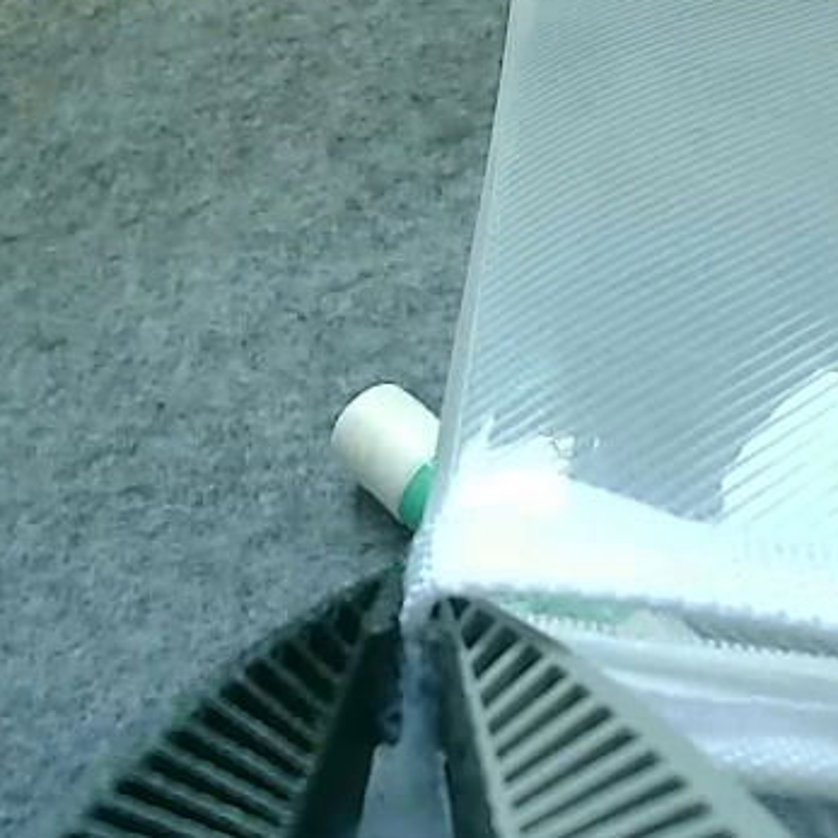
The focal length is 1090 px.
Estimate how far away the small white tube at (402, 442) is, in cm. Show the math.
Real size ≈ 1.9 cm
Endpoints: (363, 487), (431, 411)
Size in pixels = sqrt((431 - 363)^2 + (487 - 411)^2) = 102 px
Distance = focal length * real size / size in pixels = 1090 * 1.9 / 102 = 20.3 cm
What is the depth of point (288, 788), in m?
0.10
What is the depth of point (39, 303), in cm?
27.2
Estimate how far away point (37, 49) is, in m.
0.33
